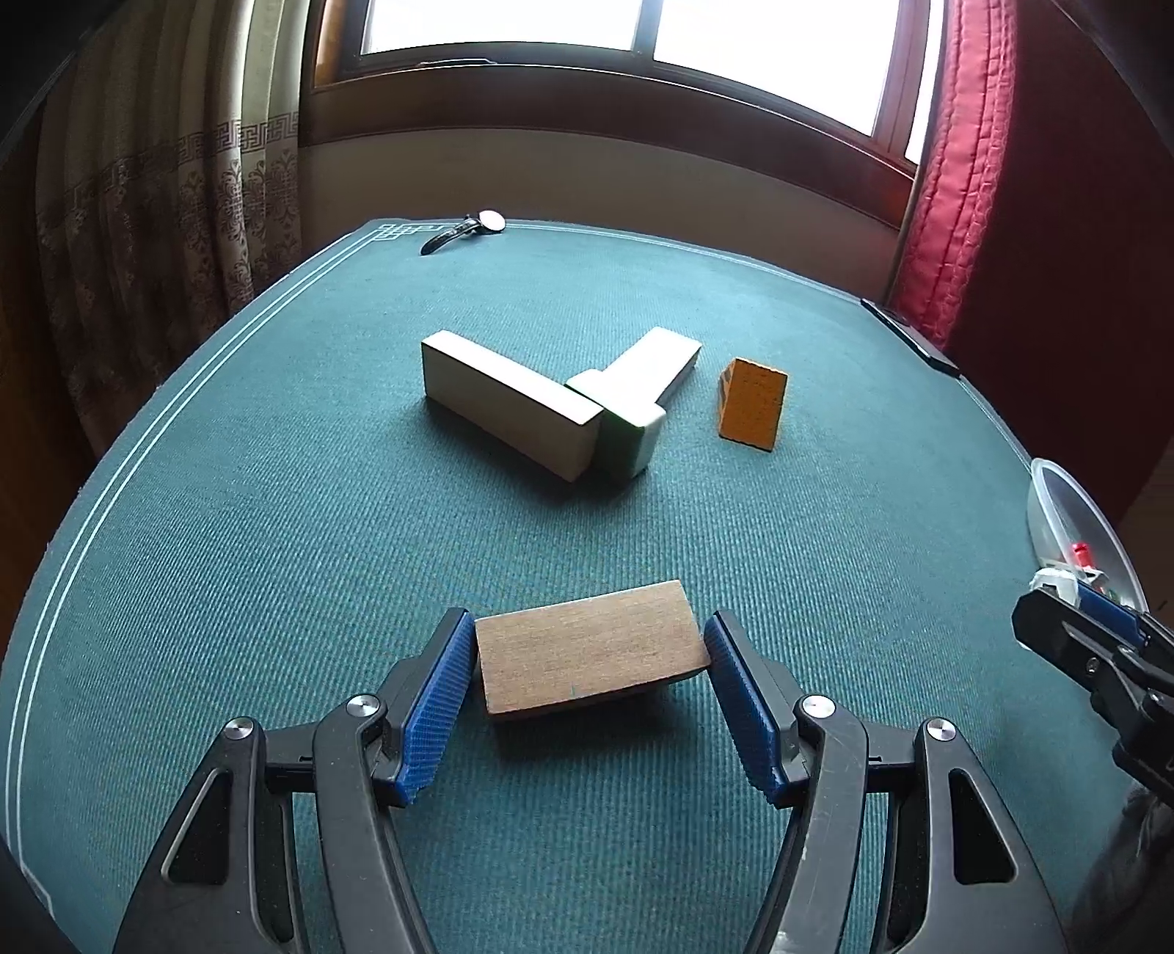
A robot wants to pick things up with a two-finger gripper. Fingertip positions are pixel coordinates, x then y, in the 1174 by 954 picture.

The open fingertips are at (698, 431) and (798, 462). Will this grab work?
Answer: No

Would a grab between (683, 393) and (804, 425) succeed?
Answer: Yes

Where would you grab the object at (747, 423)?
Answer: [[700, 393], [791, 421]]

